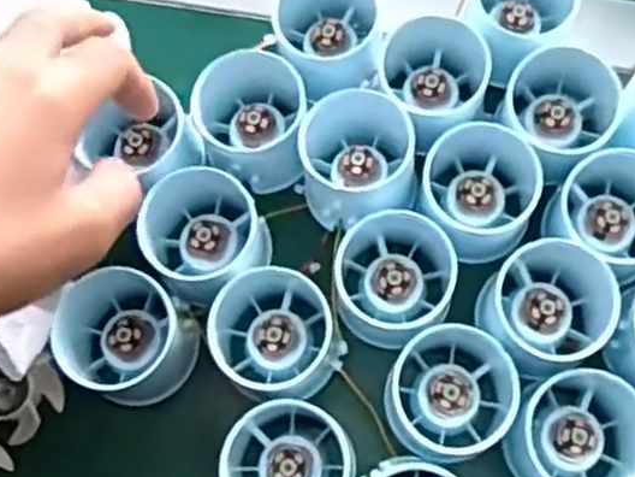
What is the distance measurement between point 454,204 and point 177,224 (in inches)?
5.23

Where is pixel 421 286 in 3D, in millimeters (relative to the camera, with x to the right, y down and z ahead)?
(48, 21, 392)

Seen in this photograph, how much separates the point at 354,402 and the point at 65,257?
0.557ft

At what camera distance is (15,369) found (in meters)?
0.38

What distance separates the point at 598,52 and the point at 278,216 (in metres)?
0.20

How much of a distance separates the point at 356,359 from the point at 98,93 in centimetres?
17.2

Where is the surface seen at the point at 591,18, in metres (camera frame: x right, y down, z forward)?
(0.149, -0.120, 0.456)

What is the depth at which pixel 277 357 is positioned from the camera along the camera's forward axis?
38.2 centimetres

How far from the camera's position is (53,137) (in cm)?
28.5

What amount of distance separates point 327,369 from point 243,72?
0.15 m

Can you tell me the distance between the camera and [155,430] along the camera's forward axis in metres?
0.43

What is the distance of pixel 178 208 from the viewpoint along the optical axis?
0.41 metres

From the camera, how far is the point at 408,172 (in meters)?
0.38

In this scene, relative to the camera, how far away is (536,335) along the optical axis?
380 millimetres

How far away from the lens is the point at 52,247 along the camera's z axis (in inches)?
10.87

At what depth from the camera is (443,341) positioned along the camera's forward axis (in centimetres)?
39.5

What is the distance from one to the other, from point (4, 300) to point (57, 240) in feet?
0.08

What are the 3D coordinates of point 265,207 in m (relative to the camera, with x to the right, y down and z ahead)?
(-0.026, -0.015, 0.424)
